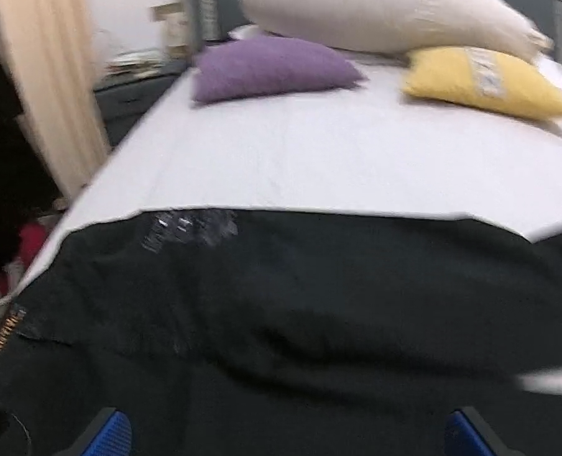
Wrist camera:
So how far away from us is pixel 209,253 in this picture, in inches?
about 13.9 in

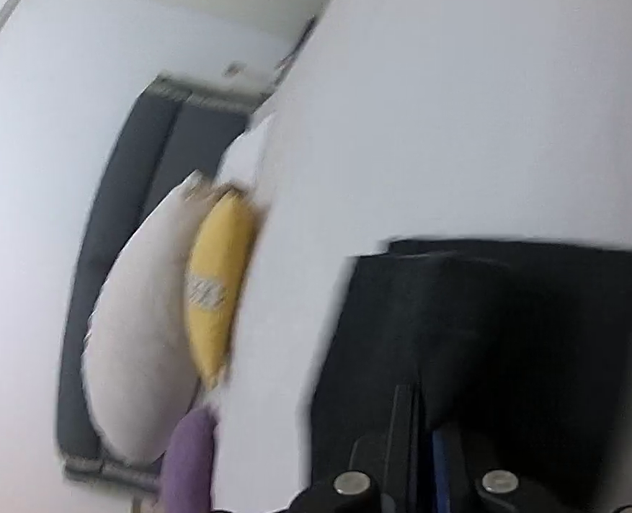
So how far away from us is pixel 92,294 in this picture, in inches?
about 73.1 in

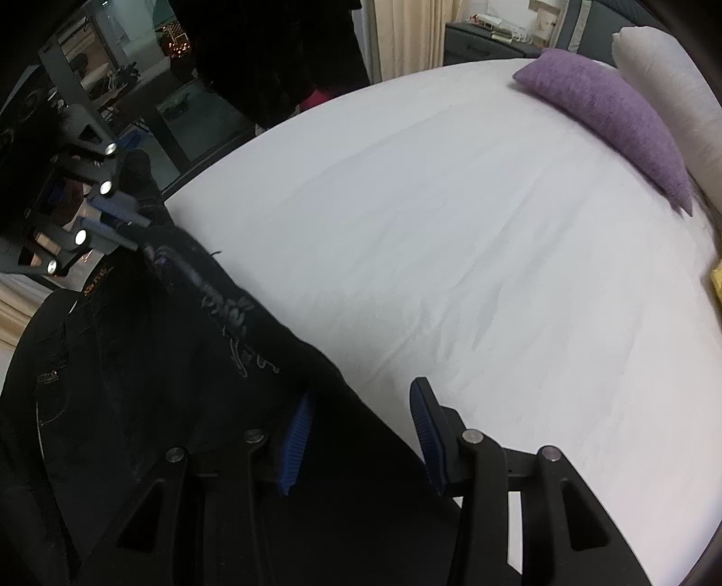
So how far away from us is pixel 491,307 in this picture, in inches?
about 6.8 in

